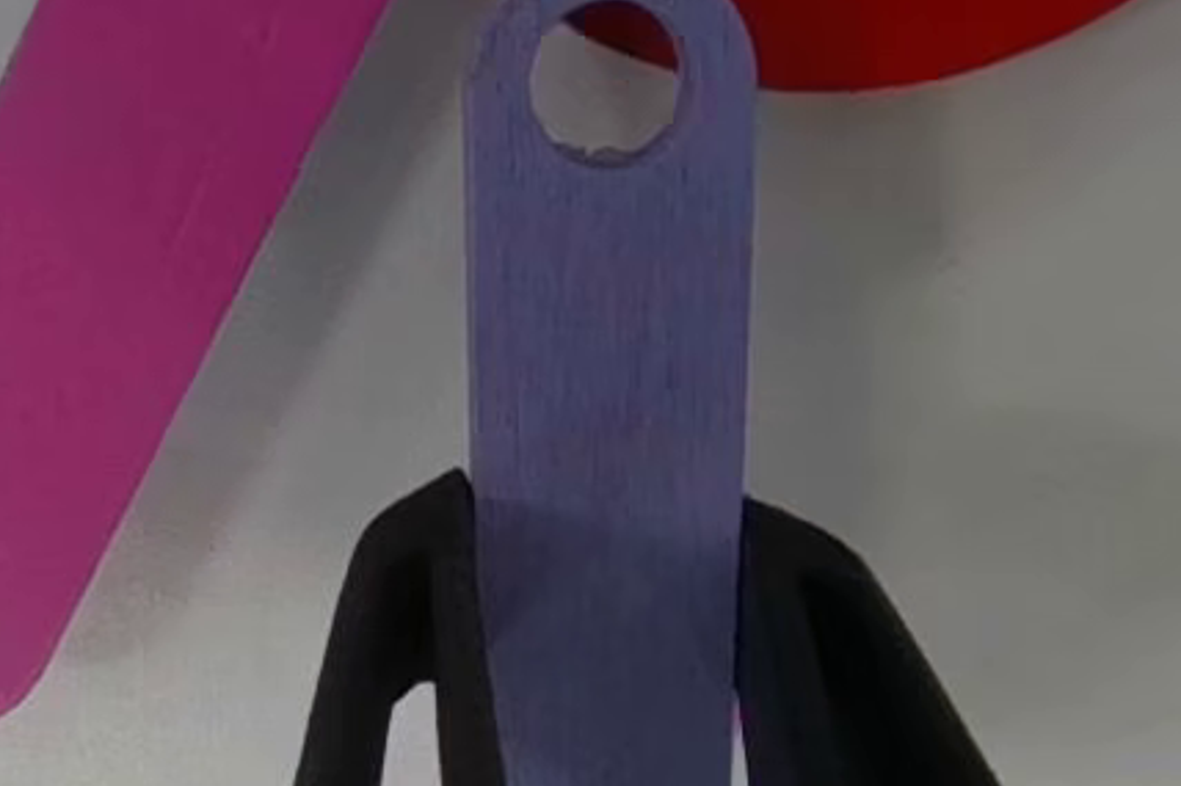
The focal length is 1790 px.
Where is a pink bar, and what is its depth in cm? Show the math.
Position in the image: (166, 136)
Edge pixels: (11, 66), (281, 205)
Size in the image = √((281 − 11)² + (205 − 66)²) = 304 px
True size ≈ 2.0 cm
Distance = focal length × true size / size in the image = 1790 × 2.0 / 304 = 11.8 cm
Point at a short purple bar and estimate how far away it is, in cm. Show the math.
Position in the image: (611, 464)
Edge pixels: (476, 552), (738, 558)
Size in the image = √((738 − 476)² + (558 − 552)²) = 262 px
True size ≈ 1.7 cm
Distance = focal length × true size / size in the image = 1790 × 1.7 / 262 = 11.6 cm
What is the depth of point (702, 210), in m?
0.11
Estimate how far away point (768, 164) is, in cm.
13.0
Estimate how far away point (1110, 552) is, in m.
0.14
